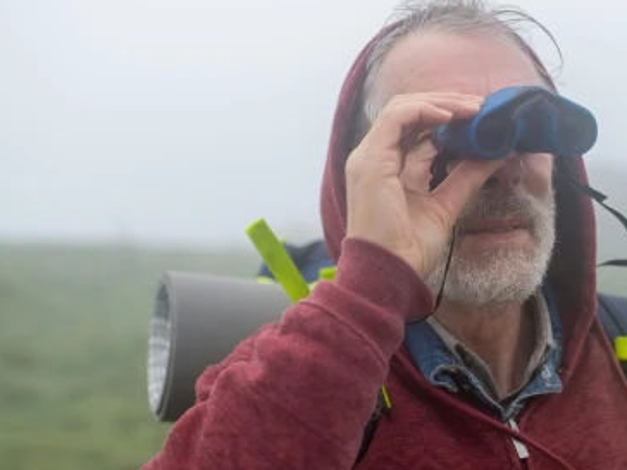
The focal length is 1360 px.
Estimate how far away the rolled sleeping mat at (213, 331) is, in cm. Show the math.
Endpoints: (151, 411), (277, 285)
True size ~ 15.3 cm
Size in pixels = sqrt((277 - 151)**2 + (411 - 285)**2) = 178 px
Distance from the camera = focal length * true size / size in pixels = 1360 * 15.3 / 178 = 116.9 cm
